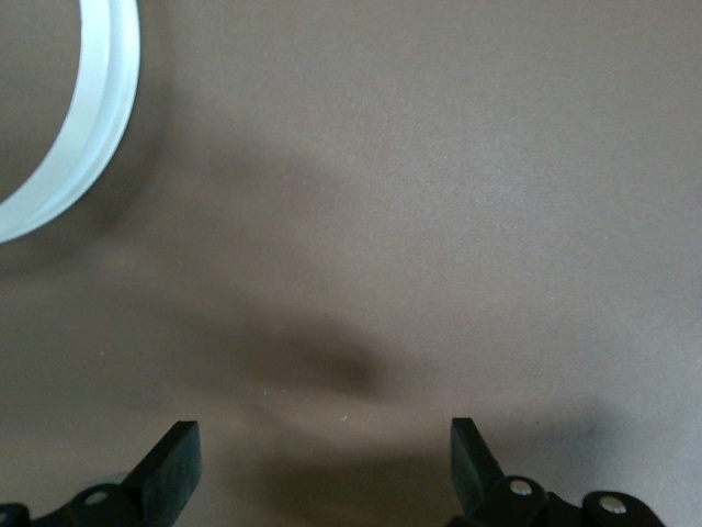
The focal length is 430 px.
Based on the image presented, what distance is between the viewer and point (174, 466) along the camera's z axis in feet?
0.426

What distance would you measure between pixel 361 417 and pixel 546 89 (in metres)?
0.156

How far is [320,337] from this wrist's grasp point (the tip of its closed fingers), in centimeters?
3.6

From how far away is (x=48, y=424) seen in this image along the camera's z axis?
6.80 inches

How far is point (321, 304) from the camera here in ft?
0.572

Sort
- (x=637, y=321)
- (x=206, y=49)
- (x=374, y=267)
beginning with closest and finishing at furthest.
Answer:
1. (x=206, y=49)
2. (x=374, y=267)
3. (x=637, y=321)

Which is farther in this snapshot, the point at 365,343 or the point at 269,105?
the point at 365,343

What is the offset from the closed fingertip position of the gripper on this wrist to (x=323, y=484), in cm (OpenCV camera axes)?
(-0.4, 3.8, 3.2)

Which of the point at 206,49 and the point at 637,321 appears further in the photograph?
the point at 637,321

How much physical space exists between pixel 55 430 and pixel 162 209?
10.4 centimetres

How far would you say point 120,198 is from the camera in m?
0.154

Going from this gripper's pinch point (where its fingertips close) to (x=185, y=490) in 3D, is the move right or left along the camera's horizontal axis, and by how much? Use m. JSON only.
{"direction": "left", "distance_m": 0.045}

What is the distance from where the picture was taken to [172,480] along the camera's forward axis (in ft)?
0.420

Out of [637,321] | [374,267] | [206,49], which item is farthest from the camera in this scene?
[637,321]

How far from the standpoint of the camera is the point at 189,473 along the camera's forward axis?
141mm

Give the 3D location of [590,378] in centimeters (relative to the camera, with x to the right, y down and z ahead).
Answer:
(11.2, 5.2, 19.9)

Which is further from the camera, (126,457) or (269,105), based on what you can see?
(126,457)

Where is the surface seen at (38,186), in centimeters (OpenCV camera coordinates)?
(-9.7, -2.5, 12.9)

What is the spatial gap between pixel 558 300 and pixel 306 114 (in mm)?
133

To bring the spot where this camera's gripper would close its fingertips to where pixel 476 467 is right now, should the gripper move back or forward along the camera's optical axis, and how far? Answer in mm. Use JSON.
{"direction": "back", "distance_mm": 47}

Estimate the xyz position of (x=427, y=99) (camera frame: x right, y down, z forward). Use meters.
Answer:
(0.027, -0.064, 0.160)

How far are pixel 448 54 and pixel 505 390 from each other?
0.145 meters

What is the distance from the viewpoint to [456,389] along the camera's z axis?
0.629 feet

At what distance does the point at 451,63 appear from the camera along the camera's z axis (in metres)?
0.157

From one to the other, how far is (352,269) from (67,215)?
4.20 inches

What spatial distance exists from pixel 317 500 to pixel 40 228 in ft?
0.533

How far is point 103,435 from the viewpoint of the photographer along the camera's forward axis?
0.177 meters
